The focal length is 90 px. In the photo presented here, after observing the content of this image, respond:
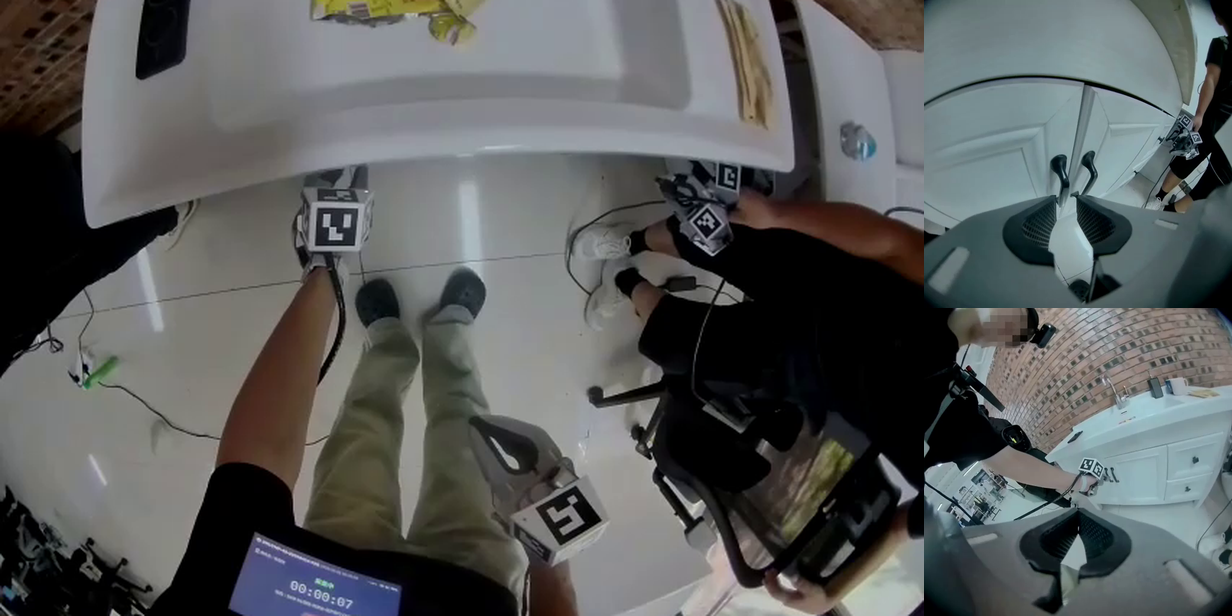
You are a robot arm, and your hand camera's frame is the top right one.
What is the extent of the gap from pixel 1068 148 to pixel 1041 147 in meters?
0.032

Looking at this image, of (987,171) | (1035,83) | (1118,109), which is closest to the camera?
(1035,83)

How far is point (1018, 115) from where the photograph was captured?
64mm

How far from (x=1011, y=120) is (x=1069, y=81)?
6.1 centimetres

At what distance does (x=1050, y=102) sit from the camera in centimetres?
7.2

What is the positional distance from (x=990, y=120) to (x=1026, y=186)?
9.5cm

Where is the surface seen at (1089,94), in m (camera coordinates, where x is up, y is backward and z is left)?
(0.061, -0.085, -0.013)

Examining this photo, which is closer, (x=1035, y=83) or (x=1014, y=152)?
(x=1035, y=83)

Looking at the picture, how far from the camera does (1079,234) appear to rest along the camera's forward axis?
453 mm

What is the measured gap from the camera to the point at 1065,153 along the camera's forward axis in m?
0.111

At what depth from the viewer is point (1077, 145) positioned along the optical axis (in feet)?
0.371

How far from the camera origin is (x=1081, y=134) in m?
0.107

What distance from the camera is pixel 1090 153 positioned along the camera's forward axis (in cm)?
12.6

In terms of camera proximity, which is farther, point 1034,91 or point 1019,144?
point 1019,144

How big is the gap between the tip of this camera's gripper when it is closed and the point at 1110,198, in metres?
0.683

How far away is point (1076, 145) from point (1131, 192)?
86.5 centimetres

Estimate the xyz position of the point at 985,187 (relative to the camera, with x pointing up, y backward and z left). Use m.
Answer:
(-0.048, -0.085, 0.126)

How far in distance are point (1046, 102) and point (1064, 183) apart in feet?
0.291

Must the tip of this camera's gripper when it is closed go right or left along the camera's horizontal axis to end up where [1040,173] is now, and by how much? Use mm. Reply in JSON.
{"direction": "left", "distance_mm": 43}

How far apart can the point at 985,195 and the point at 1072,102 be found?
17.4 cm

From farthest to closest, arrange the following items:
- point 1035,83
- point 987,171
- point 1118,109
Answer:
point 1118,109 > point 987,171 > point 1035,83

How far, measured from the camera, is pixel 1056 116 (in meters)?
0.083

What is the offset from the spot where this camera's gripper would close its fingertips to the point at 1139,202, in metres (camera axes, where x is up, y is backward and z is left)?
(-0.361, -0.561, -0.539)

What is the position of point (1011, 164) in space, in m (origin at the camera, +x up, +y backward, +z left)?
(-0.013, -0.089, 0.076)

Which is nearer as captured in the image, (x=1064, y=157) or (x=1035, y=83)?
(x=1035, y=83)

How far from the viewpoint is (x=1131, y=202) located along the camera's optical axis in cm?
66.4

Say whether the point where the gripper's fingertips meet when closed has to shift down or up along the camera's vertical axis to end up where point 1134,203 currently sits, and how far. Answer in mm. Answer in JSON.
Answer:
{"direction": "down", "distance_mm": 358}
